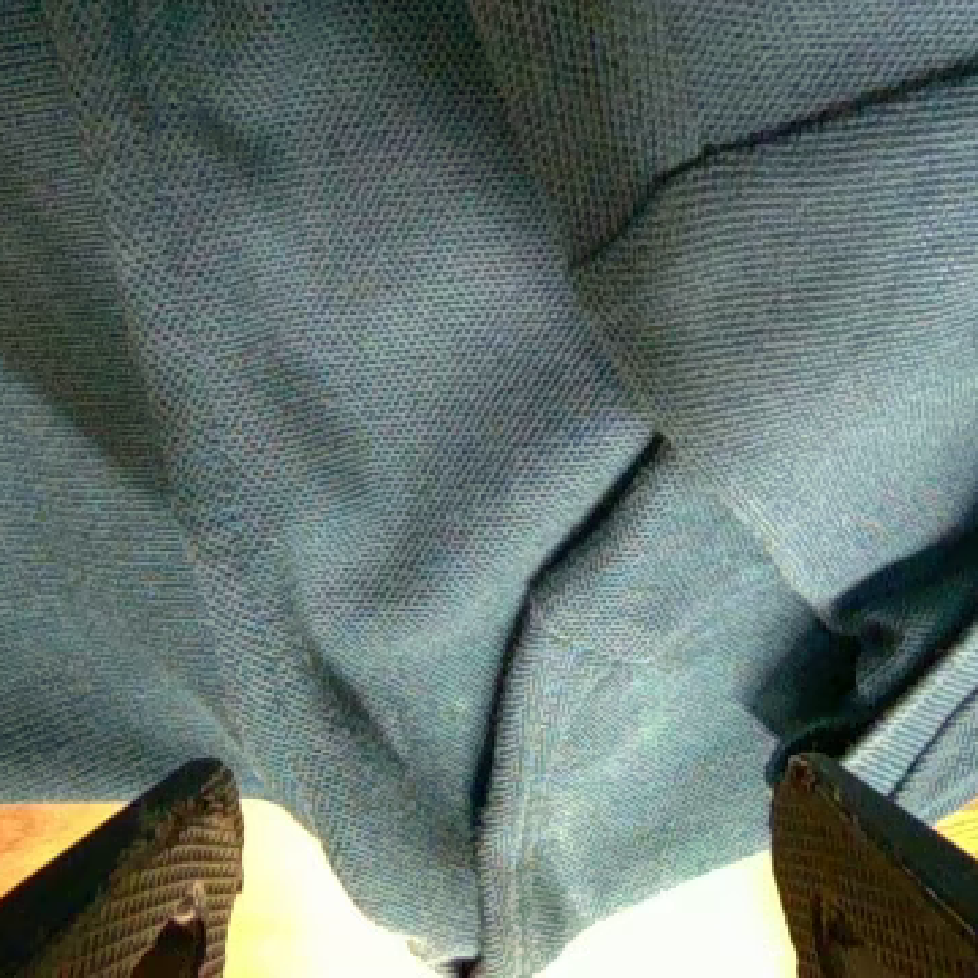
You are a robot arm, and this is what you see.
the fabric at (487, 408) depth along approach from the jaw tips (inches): 1.9
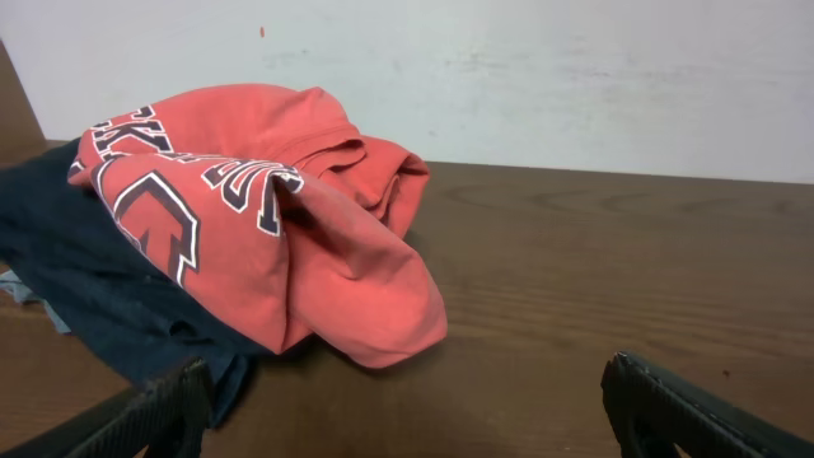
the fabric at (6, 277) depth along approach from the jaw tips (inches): 7.4
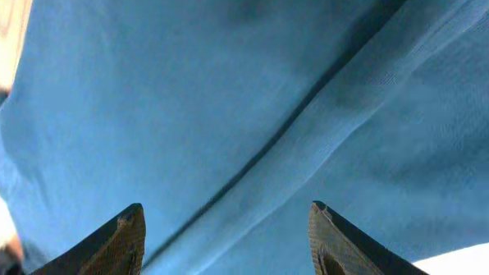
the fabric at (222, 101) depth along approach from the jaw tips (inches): 4.3
